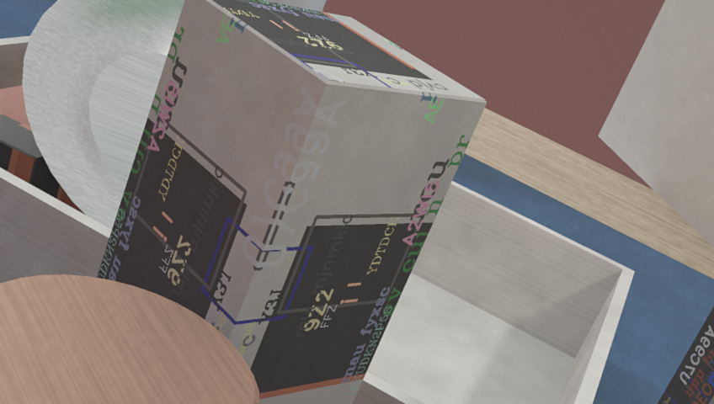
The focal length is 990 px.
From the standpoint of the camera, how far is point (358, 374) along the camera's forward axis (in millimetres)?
333

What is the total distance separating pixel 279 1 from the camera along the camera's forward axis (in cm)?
77.1

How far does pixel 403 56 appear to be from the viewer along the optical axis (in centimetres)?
31.2

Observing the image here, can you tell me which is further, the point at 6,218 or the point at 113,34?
the point at 113,34

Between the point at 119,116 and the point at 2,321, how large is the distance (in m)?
0.316

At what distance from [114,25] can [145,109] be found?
0.163ft

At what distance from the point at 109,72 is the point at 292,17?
25.0 centimetres

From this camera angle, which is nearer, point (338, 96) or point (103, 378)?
point (103, 378)

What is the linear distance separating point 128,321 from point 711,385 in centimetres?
22.6

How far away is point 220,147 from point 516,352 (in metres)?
0.410

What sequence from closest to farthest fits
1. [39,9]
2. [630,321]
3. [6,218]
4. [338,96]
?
1. [338,96]
2. [6,218]
3. [630,321]
4. [39,9]

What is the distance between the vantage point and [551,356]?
2.170 feet

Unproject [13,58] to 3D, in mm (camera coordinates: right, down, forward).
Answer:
(-212, -88, 609)

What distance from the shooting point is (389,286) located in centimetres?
31.8

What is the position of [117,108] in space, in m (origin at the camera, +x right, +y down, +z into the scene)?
(-0.126, -0.049, 0.520)

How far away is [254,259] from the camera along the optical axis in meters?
0.271

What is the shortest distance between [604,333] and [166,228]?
1.025 ft

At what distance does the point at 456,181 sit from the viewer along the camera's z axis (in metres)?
0.945

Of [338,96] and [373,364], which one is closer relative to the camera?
[338,96]

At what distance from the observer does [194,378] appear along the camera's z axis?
221 mm

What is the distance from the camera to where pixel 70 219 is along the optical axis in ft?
1.416

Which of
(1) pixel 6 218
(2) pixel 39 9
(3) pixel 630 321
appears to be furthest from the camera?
(2) pixel 39 9

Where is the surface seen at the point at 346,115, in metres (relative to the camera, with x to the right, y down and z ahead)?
(-0.003, -0.023, 0.262)
